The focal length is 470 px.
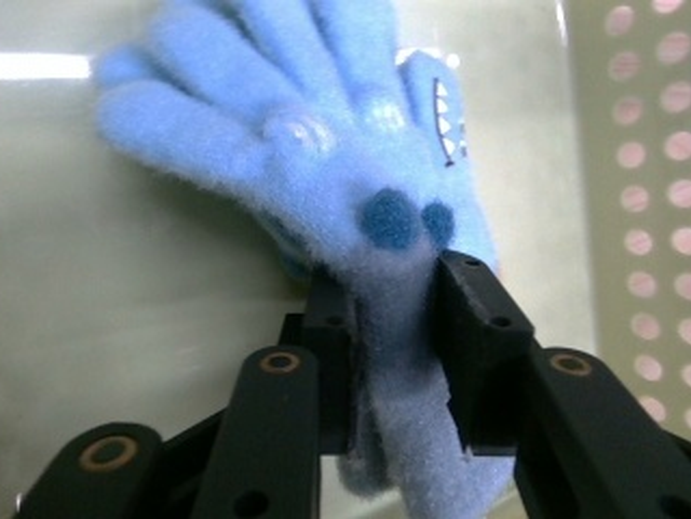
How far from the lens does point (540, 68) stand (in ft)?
0.55

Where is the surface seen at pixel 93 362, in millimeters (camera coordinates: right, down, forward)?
(-59, 24, 111)

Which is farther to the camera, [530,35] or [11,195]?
[530,35]

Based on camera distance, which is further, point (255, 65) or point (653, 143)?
point (653, 143)

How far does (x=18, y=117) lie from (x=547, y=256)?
16.3cm

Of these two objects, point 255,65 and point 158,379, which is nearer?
point 255,65

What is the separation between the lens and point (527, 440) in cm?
6.9

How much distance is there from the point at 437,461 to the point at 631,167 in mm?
127

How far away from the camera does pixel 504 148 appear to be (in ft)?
0.53

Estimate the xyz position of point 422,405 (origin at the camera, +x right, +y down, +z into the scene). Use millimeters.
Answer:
(15, 28, 89)

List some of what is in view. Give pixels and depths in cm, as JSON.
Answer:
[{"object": "fuzzy blue fleece glove", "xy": [331, 184], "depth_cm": 8.8}]

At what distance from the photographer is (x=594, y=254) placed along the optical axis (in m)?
0.17

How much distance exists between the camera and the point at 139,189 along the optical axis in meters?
0.11

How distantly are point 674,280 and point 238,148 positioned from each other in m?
0.15

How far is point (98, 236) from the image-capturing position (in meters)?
0.11

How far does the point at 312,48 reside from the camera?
92mm

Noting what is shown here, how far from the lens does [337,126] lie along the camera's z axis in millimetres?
92
